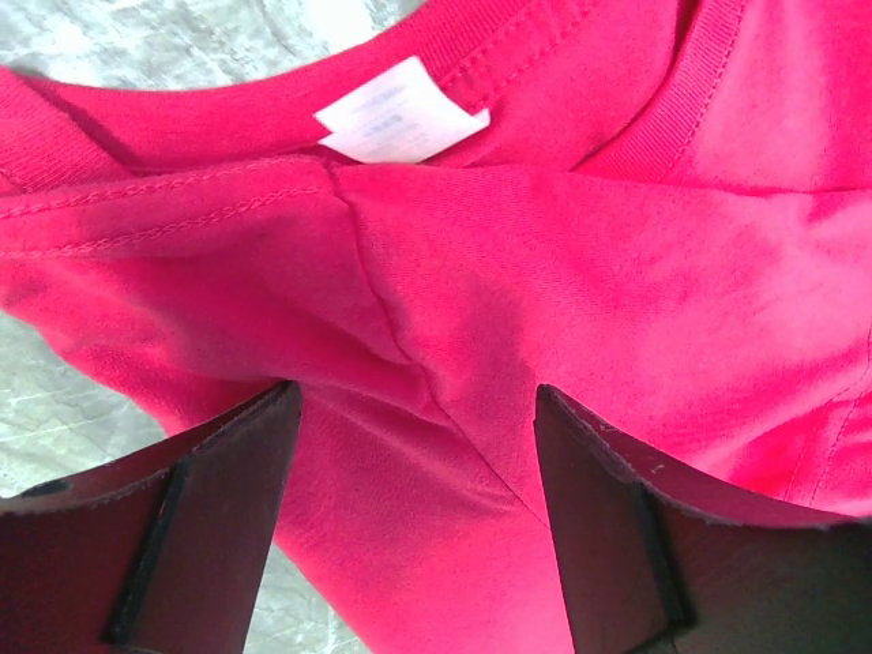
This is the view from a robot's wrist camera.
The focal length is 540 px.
Looking down the gripper's axis, how far ahead of the tips is the bright pinkish-red cloth t-shirt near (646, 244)?
(a) 7.2cm
(b) 3.9cm
Answer: (b) 3.9cm
Estimate the left/right move needed to align the gripper with the white label.
Answer: 0.3cm left
Is the white label still farther away than 5cm along the line the tool tip is pointing?
(a) No
(b) Yes
Answer: (a) No
